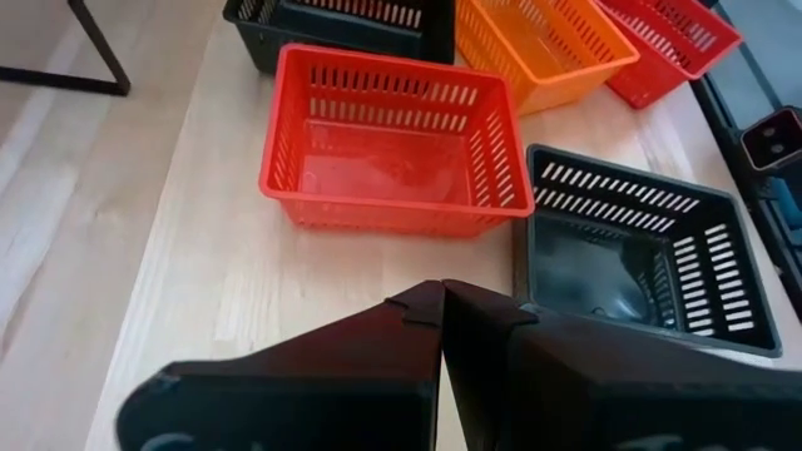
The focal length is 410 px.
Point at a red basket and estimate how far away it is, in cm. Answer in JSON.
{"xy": [395, 143], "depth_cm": 31.4}
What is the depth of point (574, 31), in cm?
37.7
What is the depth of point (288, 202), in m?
0.226
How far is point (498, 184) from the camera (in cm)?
27.0
